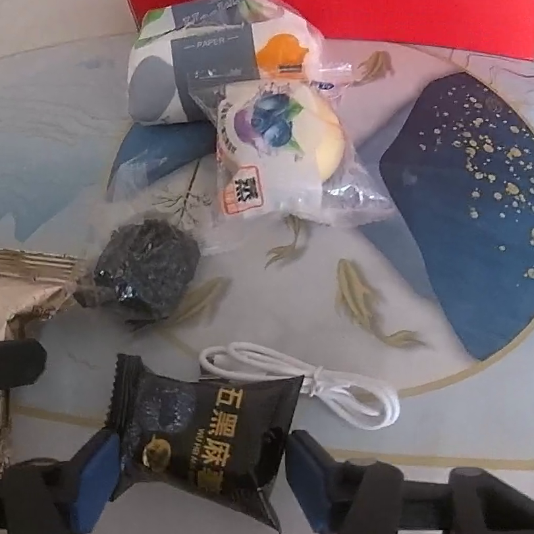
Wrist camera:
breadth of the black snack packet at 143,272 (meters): 0.038
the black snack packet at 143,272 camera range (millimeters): 195
